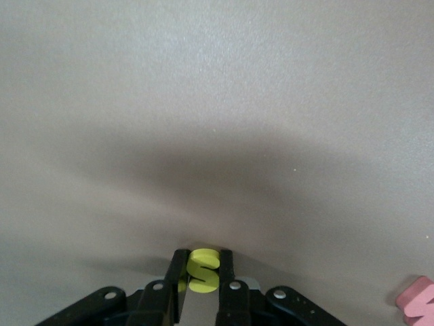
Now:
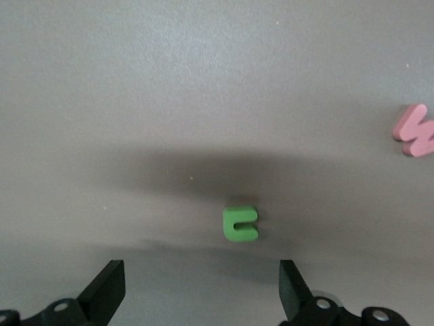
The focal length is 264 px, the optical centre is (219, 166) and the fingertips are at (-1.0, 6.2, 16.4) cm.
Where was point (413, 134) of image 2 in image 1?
[419, 313]
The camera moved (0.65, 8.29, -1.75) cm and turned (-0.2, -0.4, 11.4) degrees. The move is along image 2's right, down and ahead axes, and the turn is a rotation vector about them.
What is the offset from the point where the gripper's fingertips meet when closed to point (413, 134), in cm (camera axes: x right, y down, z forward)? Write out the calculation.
Same point in image 1: (419, 313)
Lens distortion: small
Corrected for the turn = (419, 313) rotated by (0.2, 0.4, -11.4) degrees = (447, 270)
Shift in y = 270 - 134 = 136 px
Pixels from centre = 270 - 166 = 104 px
Depth = (focal length · move down - pixels from centre · move ahead) / shift = (264 · 8.29 - 104 · (-1.75)) / 136 = (2188.56 - (-182)) / 136 = 2370.56 / 136 = 17.4 cm
Right of the camera ≈ 13.0 cm
Down from the camera ≈ -2.1 cm
Offset = (right, down, depth) - fingertips = (13.0, -2.1, 17.4) - (-1.0, 6.2, 16.4) = (14.0, -8.3, 1.0) cm
Between the fingers? no
